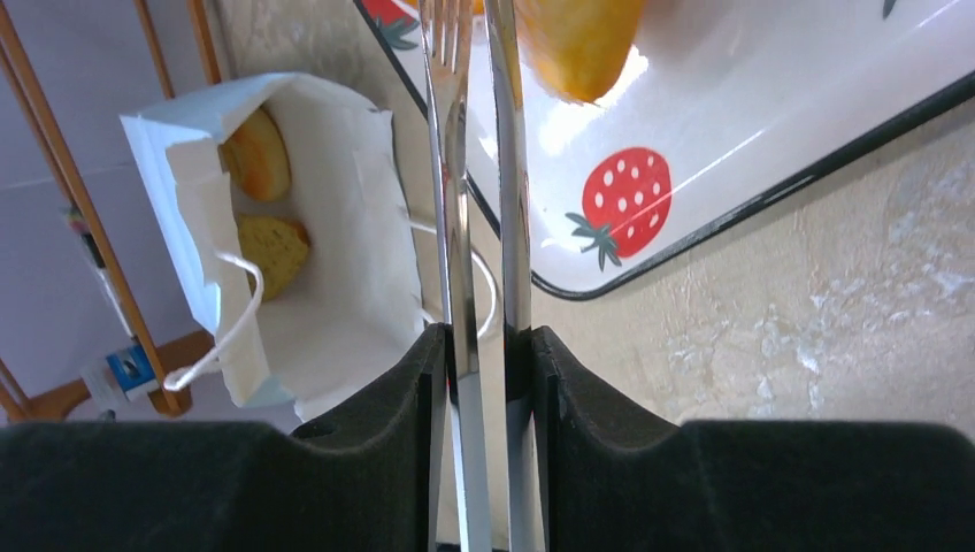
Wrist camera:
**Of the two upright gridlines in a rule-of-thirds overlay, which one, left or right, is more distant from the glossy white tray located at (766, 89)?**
left

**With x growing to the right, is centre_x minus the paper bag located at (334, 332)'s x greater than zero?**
yes

